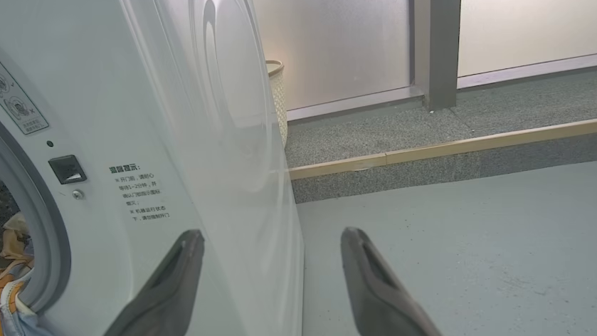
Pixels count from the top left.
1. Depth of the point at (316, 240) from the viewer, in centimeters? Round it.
89 cm
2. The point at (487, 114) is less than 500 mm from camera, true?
No
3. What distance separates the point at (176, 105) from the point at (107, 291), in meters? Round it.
0.21 m
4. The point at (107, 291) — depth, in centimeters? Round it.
33 cm
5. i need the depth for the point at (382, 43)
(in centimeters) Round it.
114 cm
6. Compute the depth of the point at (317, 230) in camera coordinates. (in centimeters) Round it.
93 cm
